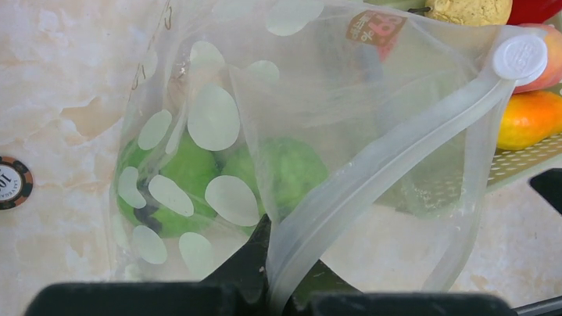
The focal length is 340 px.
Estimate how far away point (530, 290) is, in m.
0.423
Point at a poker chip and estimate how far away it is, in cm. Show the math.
Location: (1, 181)
Edges: (0, 156), (0, 210)
Size in the image = 210 - 156 = 54 px
True size ≈ 4.0 cm
Depth = focal length · true size / size in the image = 340 · 4.0 / 54 = 25.2 cm
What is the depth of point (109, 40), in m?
0.273
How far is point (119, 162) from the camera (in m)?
0.271
